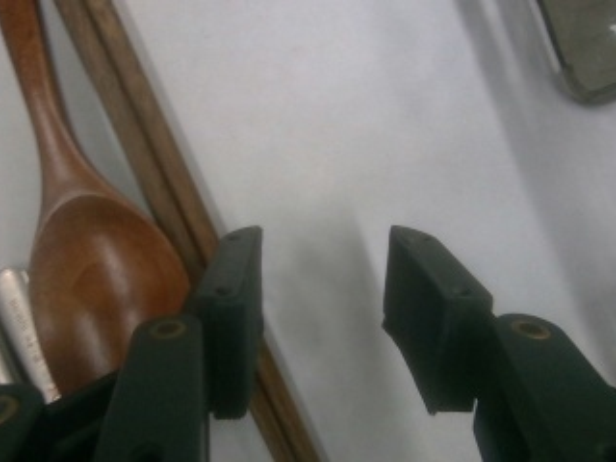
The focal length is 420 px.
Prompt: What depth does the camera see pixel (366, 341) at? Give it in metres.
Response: 0.123 metres

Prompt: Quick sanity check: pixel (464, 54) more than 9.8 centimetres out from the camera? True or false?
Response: true

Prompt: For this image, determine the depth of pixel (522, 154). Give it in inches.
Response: 5.1 inches

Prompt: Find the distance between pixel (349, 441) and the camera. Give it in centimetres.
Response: 12.2 centimetres

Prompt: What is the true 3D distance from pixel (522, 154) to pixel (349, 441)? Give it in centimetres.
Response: 10.0 centimetres

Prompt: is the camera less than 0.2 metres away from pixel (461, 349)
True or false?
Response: true

